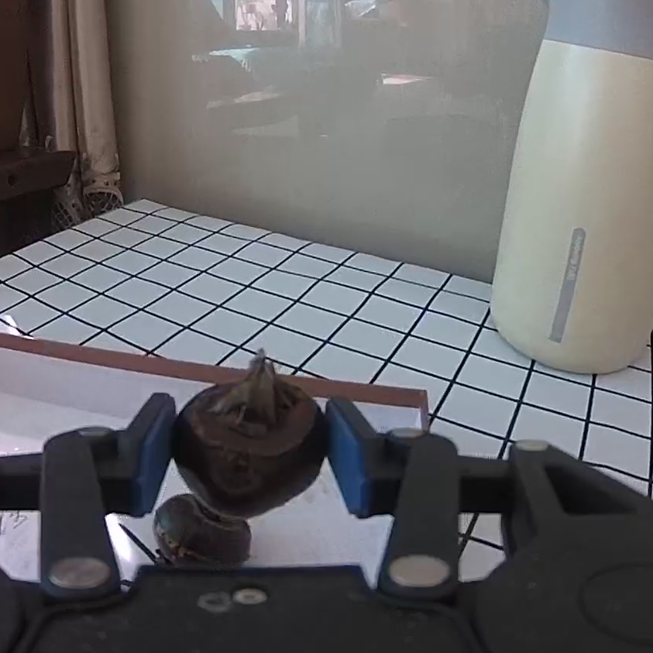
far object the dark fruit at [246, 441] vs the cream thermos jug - the cream thermos jug
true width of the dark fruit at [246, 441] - 3.5 centimeters
